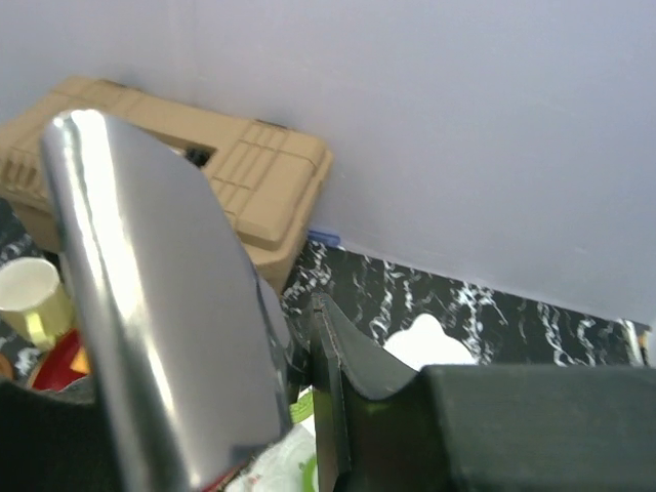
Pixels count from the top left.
the point at (x=321, y=222) camera distance (cm)	78.5
closest between the point at (x=468, y=152) and the point at (x=272, y=182)	point at (x=272, y=182)
camera-to-point at (x=564, y=283) distance (cm)	74.8
more remote of the point at (x=423, y=179) and the point at (x=645, y=50)	point at (x=423, y=179)
range the point at (x=645, y=50) to the point at (x=321, y=222) (cm)	48.1
